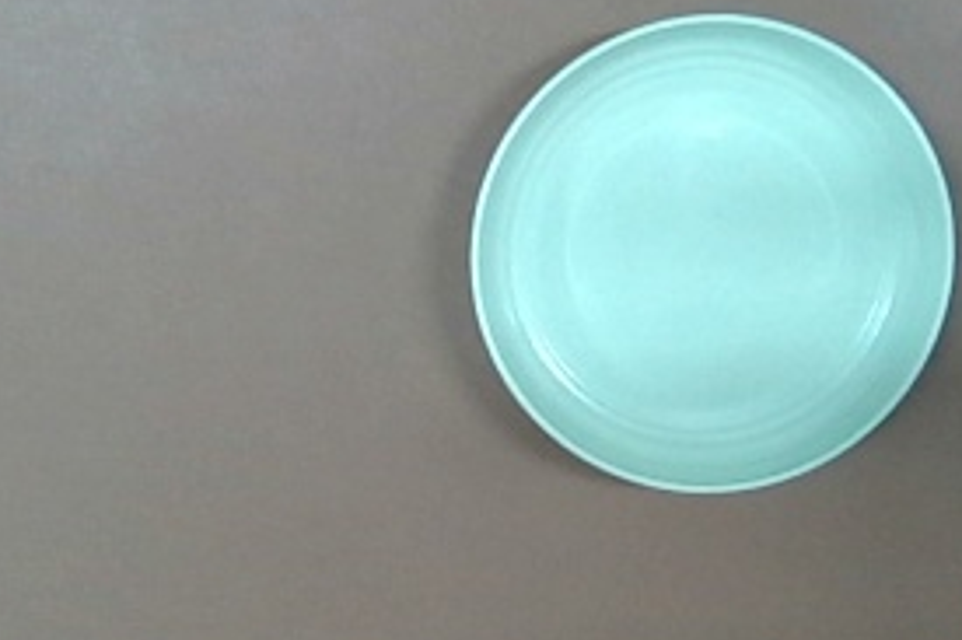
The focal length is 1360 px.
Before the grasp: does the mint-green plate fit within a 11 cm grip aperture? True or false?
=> False
